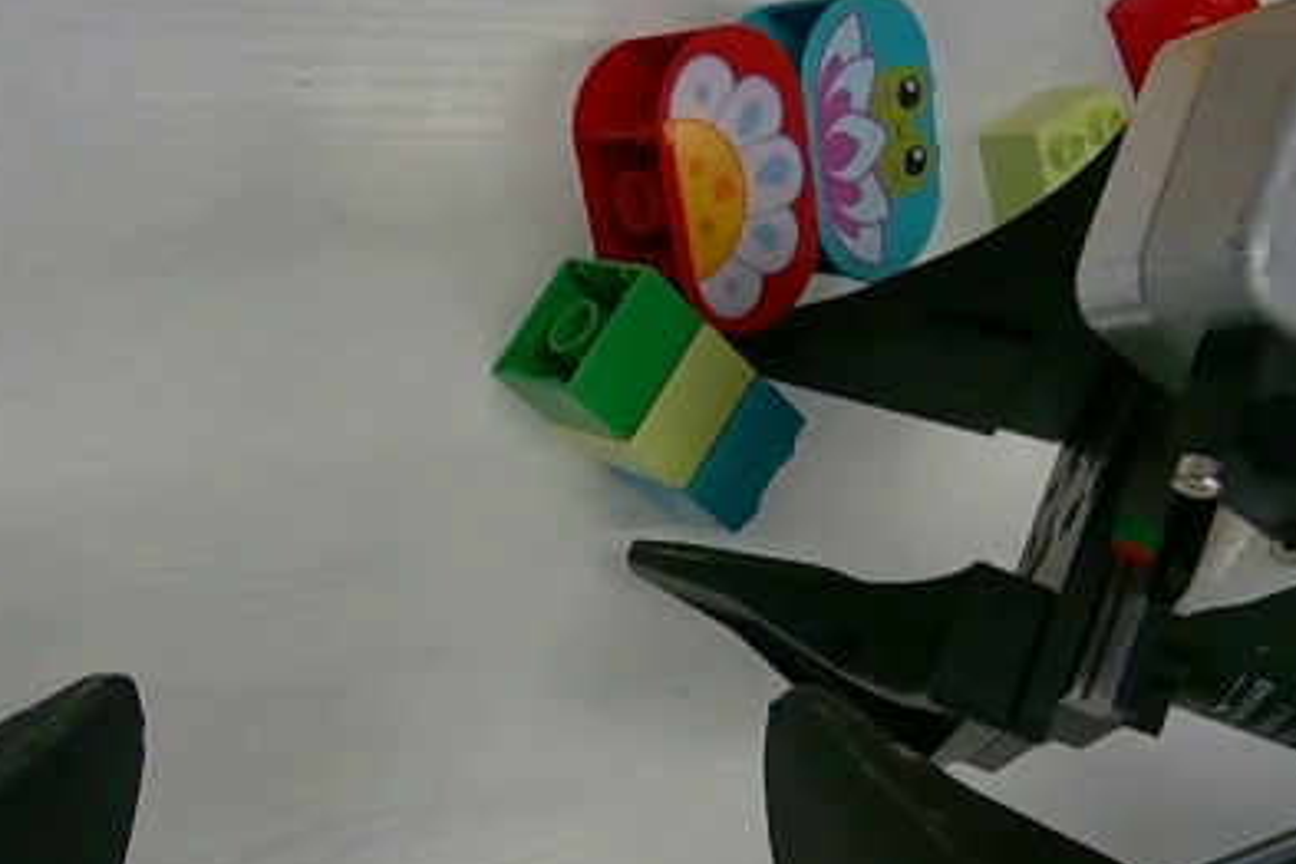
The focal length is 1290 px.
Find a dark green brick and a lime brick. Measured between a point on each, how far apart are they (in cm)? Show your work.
Dark green brick: at (595, 351), depth ≈ 26.1 cm
Lime brick: at (713, 377), depth ≈ 27.7 cm
Gap across the image ≈ 2.7 cm
Depth gap = 27.7 - 26.1 = 1.6 cm
Distance = √(gap across the image² + depth gap²) = √(2.7² + 1.6²) = 3.1 cm
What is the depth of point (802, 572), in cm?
24.9
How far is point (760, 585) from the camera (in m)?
0.255
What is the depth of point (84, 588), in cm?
25.3
